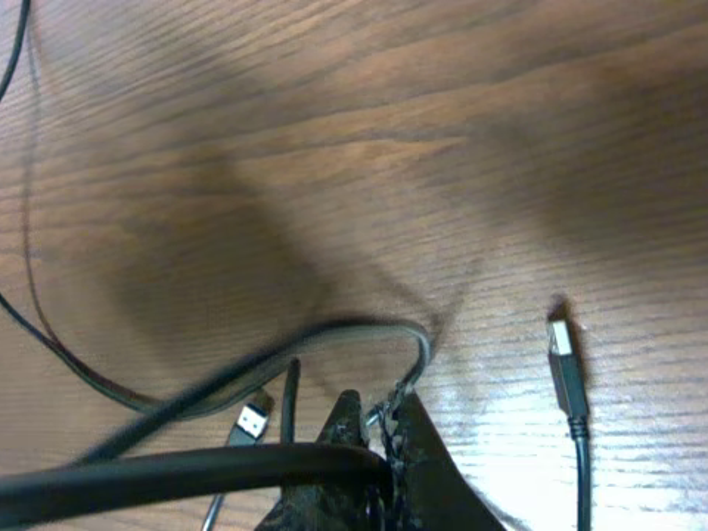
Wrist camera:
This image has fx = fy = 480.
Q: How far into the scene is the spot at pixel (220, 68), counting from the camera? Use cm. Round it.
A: 26
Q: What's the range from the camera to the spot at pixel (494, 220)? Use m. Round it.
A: 0.19
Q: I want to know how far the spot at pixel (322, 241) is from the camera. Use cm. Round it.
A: 23
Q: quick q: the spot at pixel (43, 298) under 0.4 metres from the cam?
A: Yes
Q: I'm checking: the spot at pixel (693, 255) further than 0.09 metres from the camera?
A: Yes
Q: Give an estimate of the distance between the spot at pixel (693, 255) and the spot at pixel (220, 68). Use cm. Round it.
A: 24
